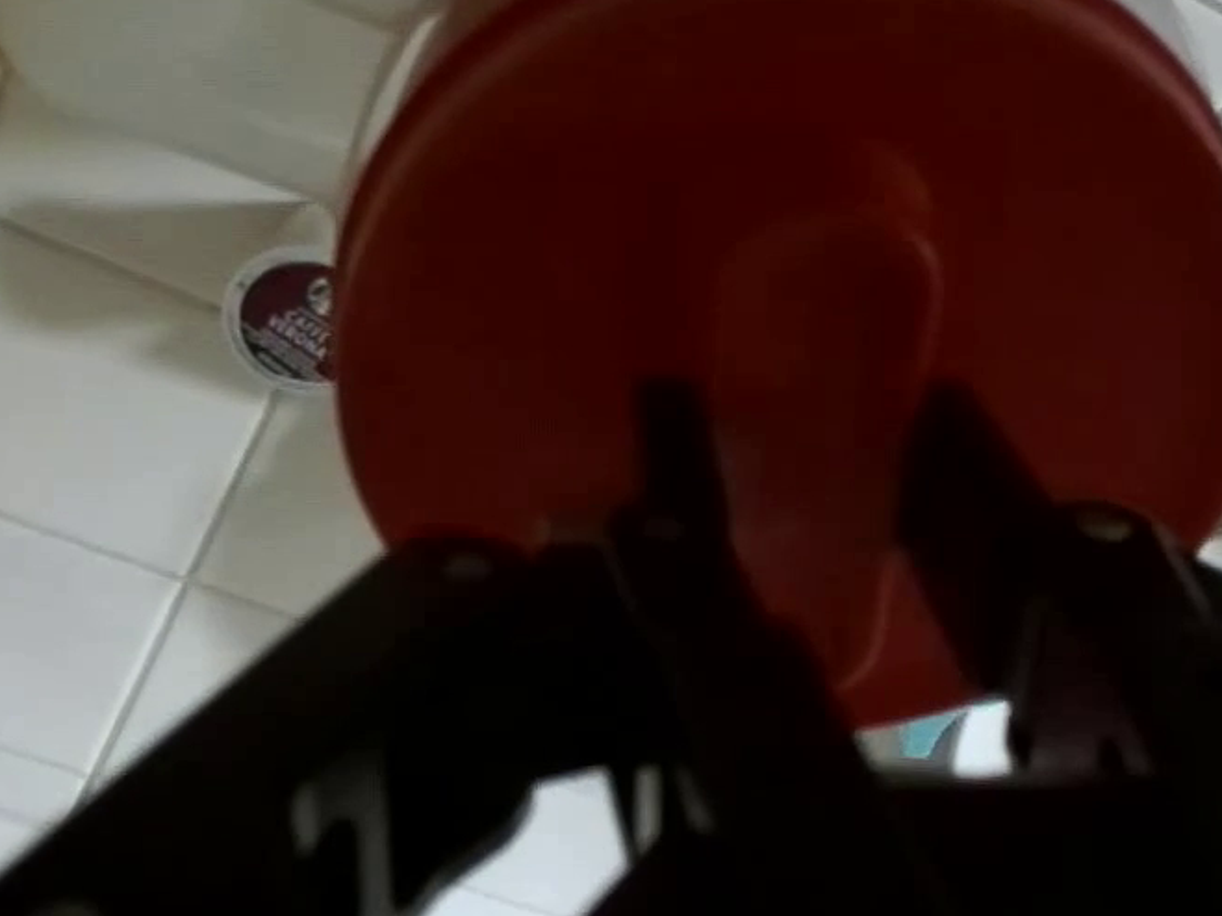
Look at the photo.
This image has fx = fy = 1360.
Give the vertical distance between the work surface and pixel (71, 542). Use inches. It's 0.0 inches up.
